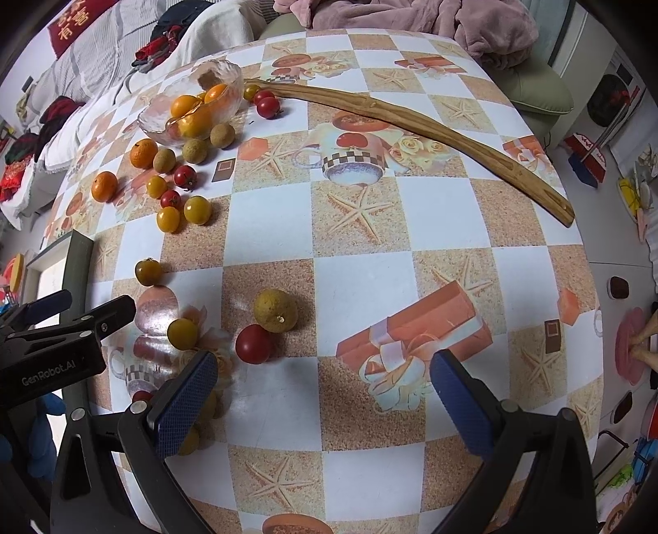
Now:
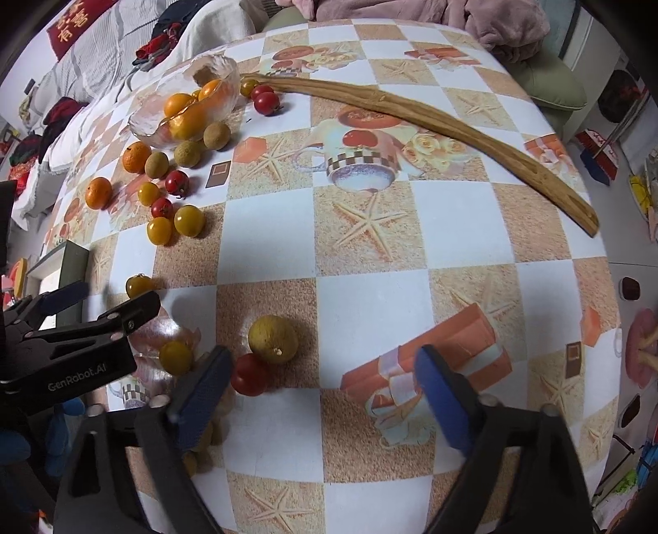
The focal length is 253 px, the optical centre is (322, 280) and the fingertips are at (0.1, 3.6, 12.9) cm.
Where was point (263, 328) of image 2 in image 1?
[268, 298]
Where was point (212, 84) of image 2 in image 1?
[219, 88]
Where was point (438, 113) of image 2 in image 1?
[423, 118]
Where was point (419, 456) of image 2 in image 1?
[411, 422]
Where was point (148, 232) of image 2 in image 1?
[157, 221]
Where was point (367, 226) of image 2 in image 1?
[358, 215]
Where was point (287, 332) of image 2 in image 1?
[289, 302]
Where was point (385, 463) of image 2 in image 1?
[379, 429]
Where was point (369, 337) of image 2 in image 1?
[361, 310]
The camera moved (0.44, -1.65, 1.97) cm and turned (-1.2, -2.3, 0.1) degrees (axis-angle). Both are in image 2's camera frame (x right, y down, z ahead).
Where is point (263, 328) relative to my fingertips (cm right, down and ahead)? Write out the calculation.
Same point in image 1: (268, 298)
Lens distortion: small
With the camera's turn undone = (268, 298) rotated by (1.2, 2.3, -0.1) degrees = (279, 293)
Disparity in y = 293 - 328 = -35 px
Pixels from centre = 293 - 280 = 13 px
Depth = (focal length × move down - pixels from centre × move ahead) / disparity = (253 × (-1.65) - 13 × 1.97) / (-35) = (-417.45 - 25.61) / (-35) = -443.06 / (-35) = 12.7 cm
Right of the camera ≈ -3.1 cm
Down from the camera ≈ 2.5 cm
Offset = (right, down, depth) - fingertips = (-3.1, 2.5, 12.7) - (0.1, 3.6, 12.9) = (-3.2, -1.1, -0.2) cm
Between the fingers? maybe
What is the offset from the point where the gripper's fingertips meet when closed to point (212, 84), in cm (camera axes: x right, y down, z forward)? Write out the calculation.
Same point in image 1: (219, 88)
Lens distortion: noticeable, but triangulation still works here
With the camera's turn undone = (219, 88) rotated by (1.2, 2.3, -0.1) degrees = (229, 83)
Disparity in x = 229 - 212 = 17 px
Pixels from centre = 229 - 322 = -93 px
Depth = (focal length × move right - pixels from centre × move ahead) / disparity = (253 × 0.44 - (-93) × 1.97) / 17 = (111.32 - (-183.21)) / 17 = 294.53 / 17 = 17.3 cm
Right of the camera ≈ -10.7 cm
Down from the camera ≈ -19.0 cm
Offset = (right, down, depth) - fingertips = (-10.7, -19.0, 17.3) - (0.1, 3.6, 12.9) = (-10.8, -22.6, 4.4) cm
Between the fingers? no
